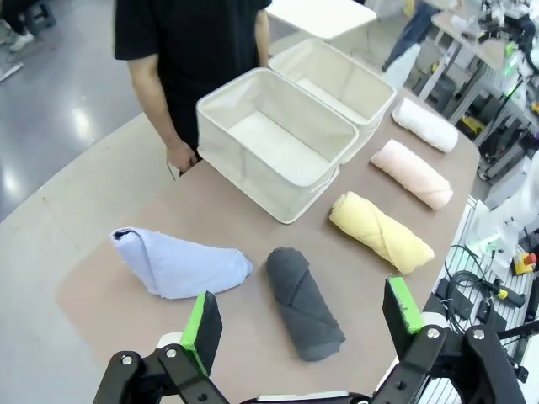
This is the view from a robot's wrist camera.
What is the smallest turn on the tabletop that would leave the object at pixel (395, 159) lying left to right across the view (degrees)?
39
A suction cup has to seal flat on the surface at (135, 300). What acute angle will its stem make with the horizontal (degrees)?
90
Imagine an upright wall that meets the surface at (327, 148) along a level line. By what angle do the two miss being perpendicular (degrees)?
88
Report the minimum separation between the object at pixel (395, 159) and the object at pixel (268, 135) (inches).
3.5
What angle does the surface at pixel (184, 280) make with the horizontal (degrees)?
72
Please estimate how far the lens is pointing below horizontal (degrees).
60
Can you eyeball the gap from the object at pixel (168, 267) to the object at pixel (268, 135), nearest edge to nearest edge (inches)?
4.4
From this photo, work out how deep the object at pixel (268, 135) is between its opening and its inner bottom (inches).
5.3
